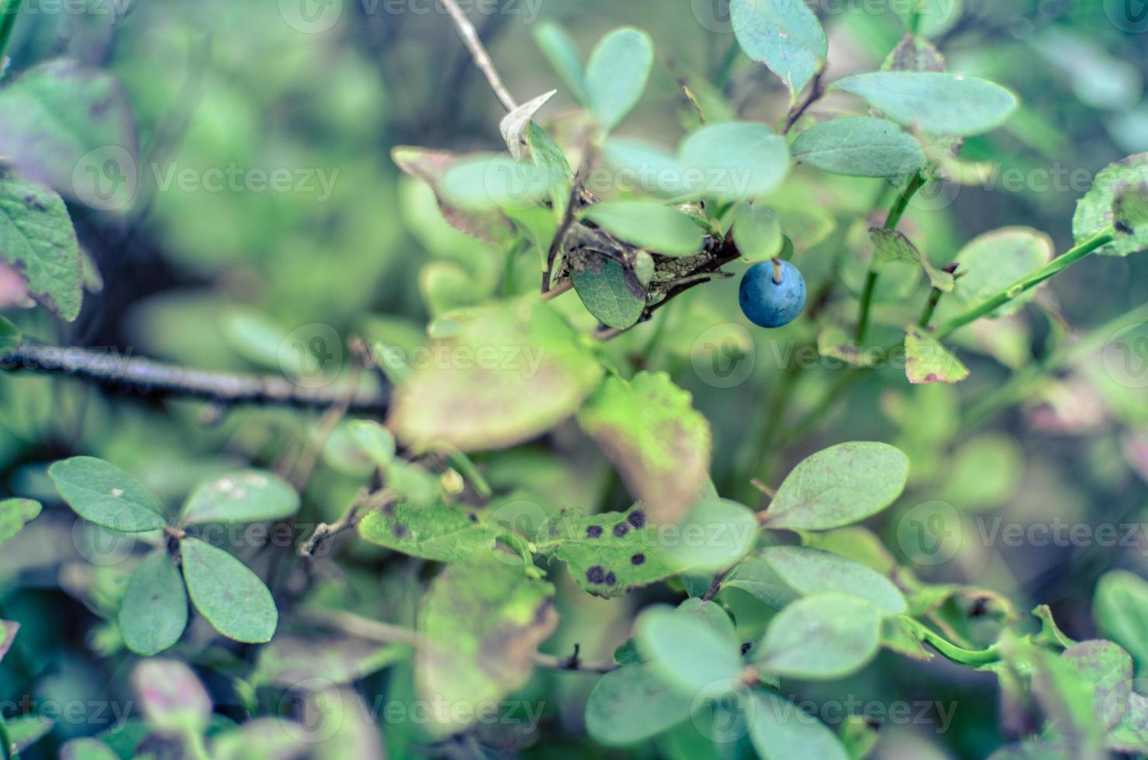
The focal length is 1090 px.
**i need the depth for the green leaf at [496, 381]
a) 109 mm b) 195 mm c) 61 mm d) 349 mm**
a

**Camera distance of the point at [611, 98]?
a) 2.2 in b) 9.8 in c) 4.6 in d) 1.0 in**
c

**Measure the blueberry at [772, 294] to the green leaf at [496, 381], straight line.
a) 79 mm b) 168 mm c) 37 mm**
c

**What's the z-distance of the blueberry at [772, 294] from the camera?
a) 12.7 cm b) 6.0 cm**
a

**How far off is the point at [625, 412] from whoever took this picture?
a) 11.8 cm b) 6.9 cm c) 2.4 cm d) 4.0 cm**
a

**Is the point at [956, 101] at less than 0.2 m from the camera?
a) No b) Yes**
b

